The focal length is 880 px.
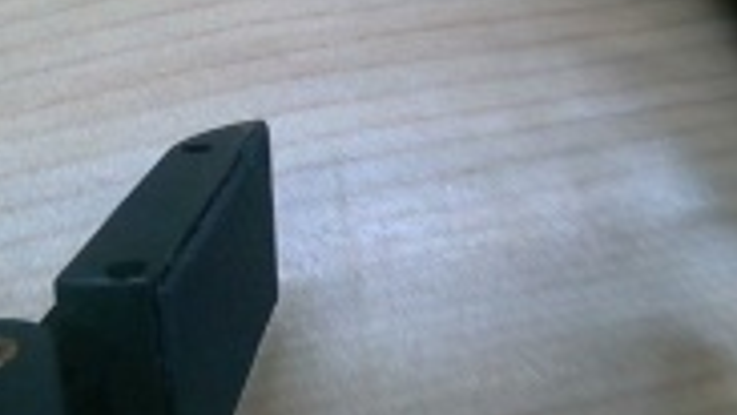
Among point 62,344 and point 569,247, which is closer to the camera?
point 62,344

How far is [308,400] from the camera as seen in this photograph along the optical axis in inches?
4.42

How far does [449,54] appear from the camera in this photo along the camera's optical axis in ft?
0.438

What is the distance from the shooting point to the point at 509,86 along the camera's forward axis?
0.429ft

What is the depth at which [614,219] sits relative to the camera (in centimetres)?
12.2

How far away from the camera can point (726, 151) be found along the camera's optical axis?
0.413 feet

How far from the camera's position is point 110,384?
0.071 meters

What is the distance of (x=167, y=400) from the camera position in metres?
0.071

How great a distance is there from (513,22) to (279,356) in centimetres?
6.3

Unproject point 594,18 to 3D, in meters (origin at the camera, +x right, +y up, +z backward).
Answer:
(0.036, 0.030, -0.136)

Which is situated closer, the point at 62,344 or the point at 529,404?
the point at 62,344

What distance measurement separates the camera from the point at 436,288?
4.64 inches

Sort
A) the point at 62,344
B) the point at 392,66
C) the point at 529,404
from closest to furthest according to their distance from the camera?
the point at 62,344, the point at 529,404, the point at 392,66

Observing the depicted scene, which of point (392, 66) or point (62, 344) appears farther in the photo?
point (392, 66)

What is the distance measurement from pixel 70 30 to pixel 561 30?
0.076 meters

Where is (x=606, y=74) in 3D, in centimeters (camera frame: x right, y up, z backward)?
(3.7, 2.1, -13.2)

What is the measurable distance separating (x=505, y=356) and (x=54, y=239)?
6.2cm

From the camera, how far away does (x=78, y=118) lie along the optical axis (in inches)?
5.11

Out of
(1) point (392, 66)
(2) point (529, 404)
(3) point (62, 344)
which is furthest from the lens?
(1) point (392, 66)

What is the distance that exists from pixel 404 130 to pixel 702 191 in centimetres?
4.4

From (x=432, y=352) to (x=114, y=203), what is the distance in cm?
4.8

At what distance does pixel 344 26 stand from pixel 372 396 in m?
0.057

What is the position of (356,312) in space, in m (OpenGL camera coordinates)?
(-0.001, -0.014, -0.117)
